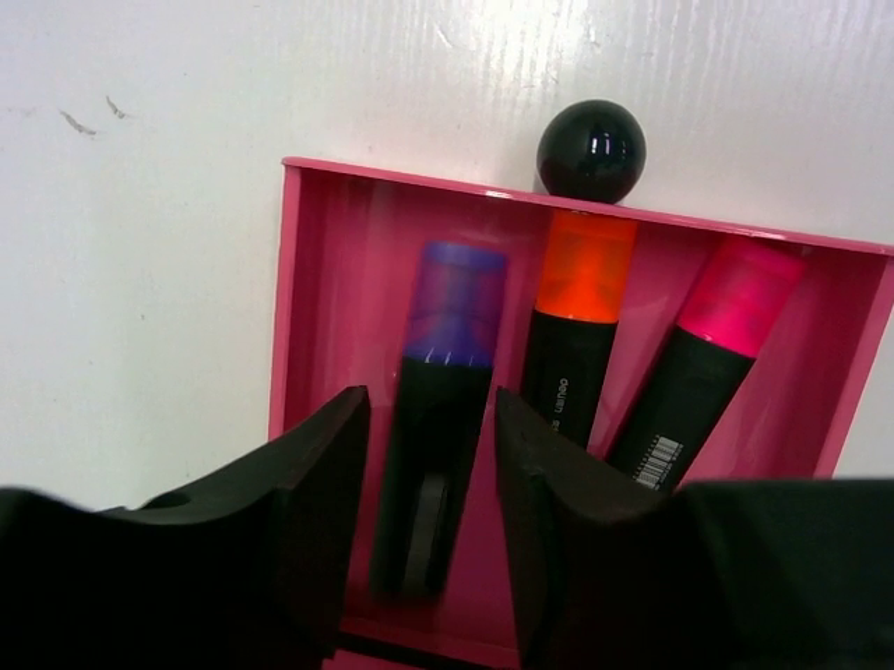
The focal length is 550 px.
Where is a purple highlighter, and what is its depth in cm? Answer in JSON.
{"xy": [461, 279], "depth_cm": 14.0}
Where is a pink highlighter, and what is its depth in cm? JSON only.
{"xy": [734, 306], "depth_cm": 16.7}
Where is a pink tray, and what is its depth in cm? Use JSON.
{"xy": [358, 224], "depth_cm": 18.8}
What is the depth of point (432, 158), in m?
0.186
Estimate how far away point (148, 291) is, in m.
0.213
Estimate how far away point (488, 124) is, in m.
0.180
